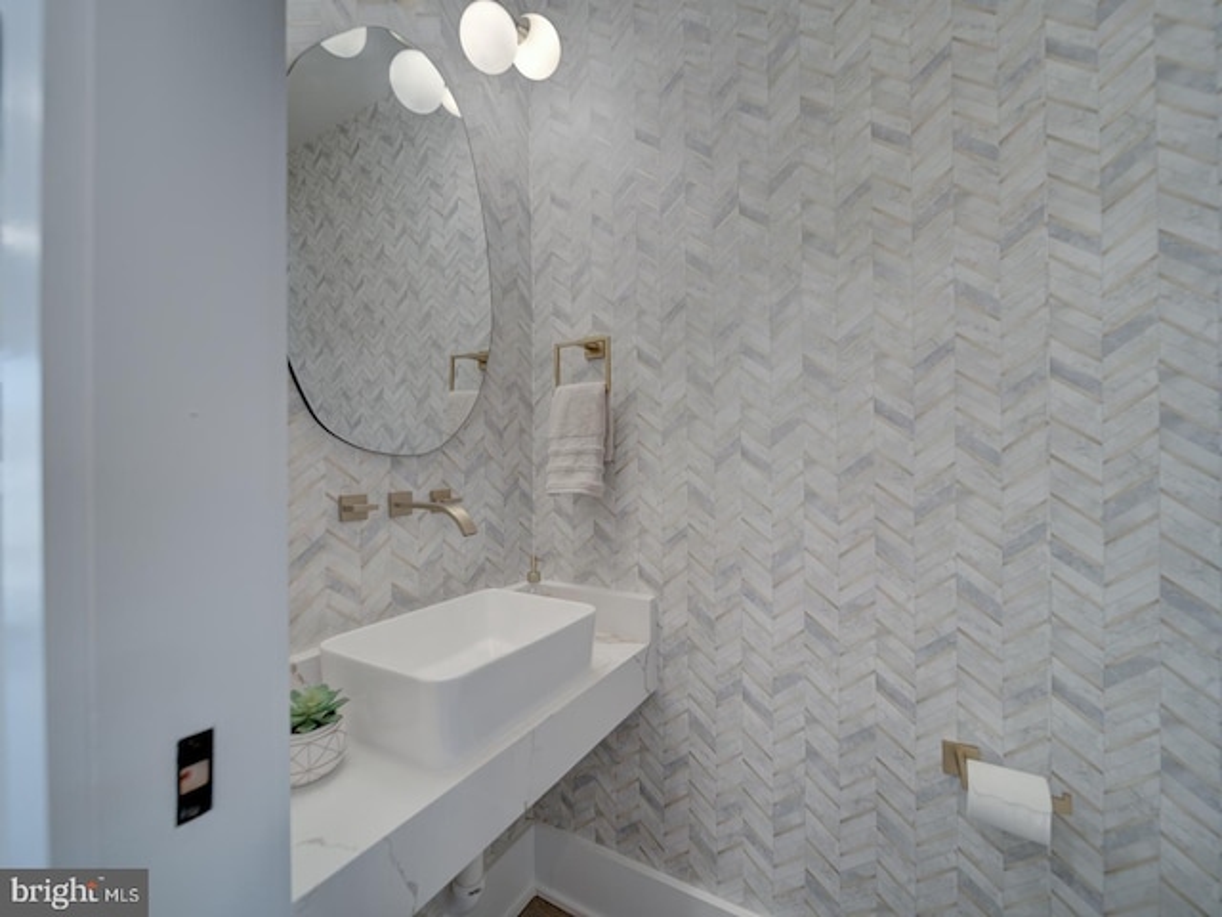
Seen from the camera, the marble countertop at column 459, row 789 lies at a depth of 71.0 cm.
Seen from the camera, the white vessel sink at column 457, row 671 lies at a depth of 82.8 cm.
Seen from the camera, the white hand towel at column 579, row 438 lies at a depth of 113.2 cm.
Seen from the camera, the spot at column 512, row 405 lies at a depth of 124.8 cm.
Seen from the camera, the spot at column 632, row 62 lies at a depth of 116.1 cm.
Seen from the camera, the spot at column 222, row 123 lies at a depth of 45.1 cm.
